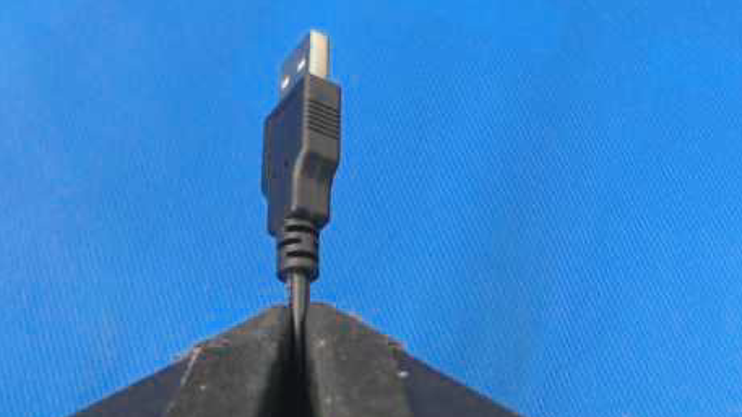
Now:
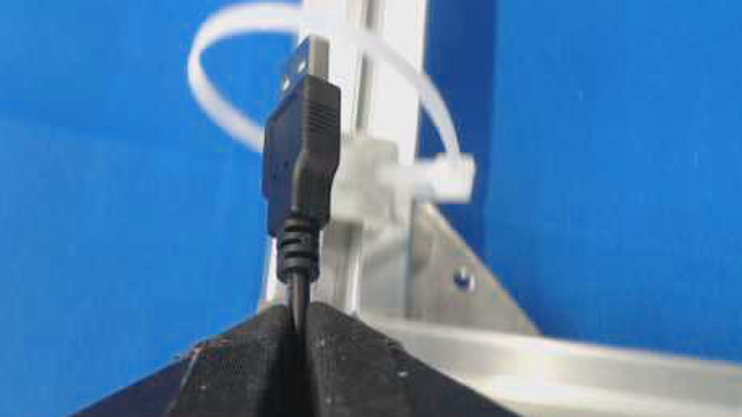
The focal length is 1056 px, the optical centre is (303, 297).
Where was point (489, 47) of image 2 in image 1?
out of view
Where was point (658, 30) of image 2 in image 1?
out of view
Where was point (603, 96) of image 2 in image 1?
out of view
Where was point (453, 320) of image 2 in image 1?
out of view
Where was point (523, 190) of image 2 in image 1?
out of view
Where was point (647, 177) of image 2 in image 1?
out of view
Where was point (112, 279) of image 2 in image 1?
out of view
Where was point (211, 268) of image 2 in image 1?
out of view
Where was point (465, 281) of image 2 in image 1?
out of view
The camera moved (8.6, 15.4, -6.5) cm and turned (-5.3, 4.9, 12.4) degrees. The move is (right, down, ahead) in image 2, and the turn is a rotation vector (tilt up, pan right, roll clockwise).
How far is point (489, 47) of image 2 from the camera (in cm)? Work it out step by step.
Same point in image 1: out of view, so can't triangulate
Depth by eye ≈ 27.5 cm
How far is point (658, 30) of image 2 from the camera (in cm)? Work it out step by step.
Same point in image 1: out of view, so can't triangulate
Depth by eye ≈ 28.2 cm
